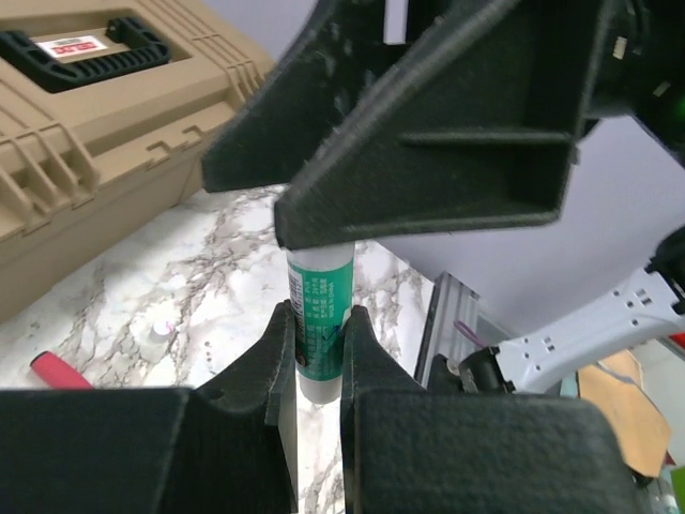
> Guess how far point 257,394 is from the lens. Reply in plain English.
About 7.4 cm from the camera.
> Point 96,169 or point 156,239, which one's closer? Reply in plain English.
Point 96,169 is closer.
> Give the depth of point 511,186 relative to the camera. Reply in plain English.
Around 12.6 cm.
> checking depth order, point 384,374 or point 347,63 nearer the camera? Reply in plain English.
That's point 384,374.
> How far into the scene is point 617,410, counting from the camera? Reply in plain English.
I'd estimate 80.0 cm.
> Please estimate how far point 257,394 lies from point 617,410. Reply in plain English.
It's about 94.1 cm.
